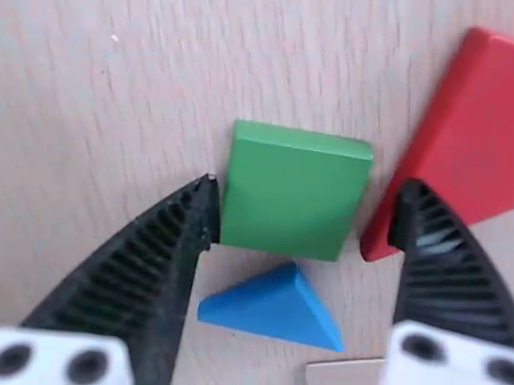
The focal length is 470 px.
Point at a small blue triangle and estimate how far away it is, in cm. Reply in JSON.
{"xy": [276, 304], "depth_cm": 14.0}
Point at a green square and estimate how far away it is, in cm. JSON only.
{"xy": [295, 181], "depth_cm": 12.3}
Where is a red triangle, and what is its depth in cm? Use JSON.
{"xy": [498, 142], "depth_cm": 11.8}
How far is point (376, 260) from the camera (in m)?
0.144
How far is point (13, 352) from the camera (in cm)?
7.5
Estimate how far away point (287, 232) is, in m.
0.131
